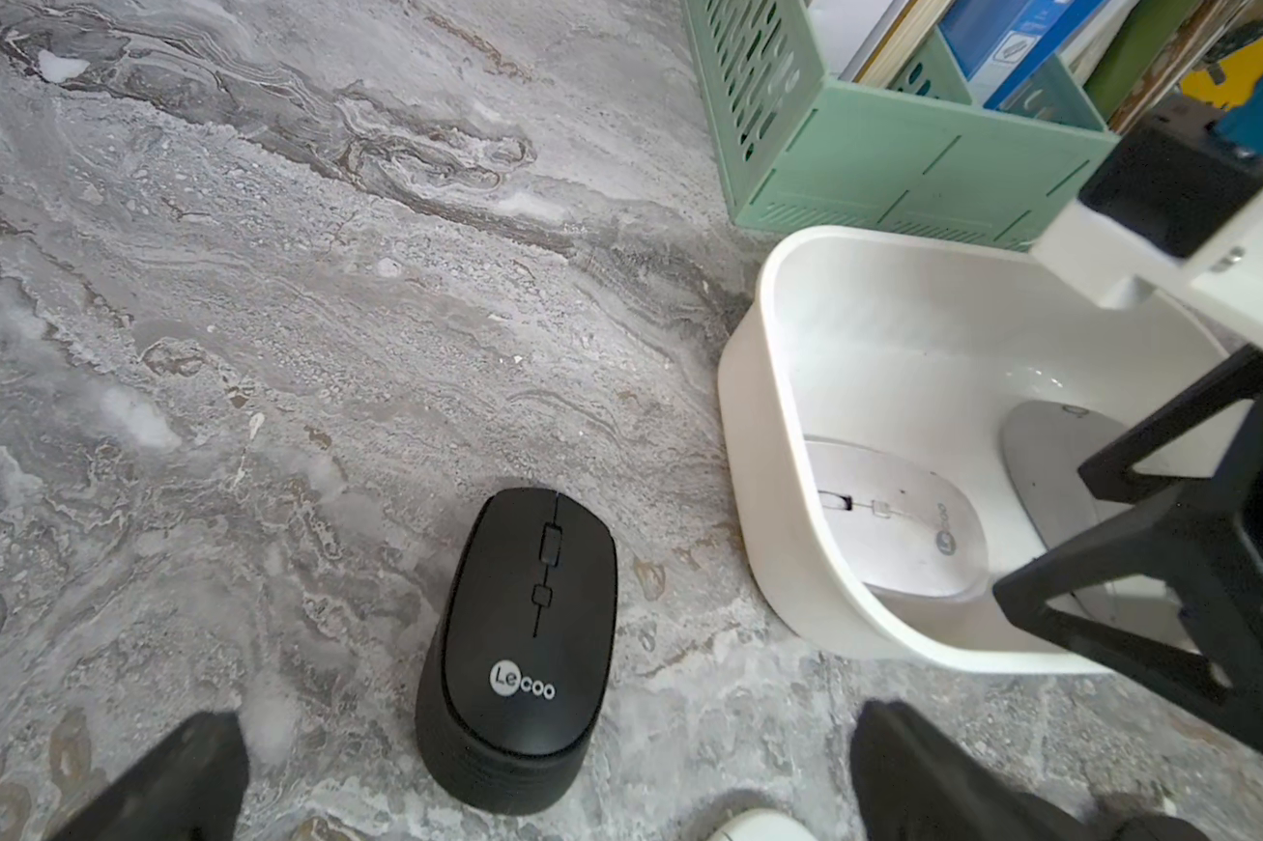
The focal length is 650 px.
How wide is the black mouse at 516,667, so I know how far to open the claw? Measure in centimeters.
roughly 5.5 centimeters

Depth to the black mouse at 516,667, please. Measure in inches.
Roughly 7.8 inches.

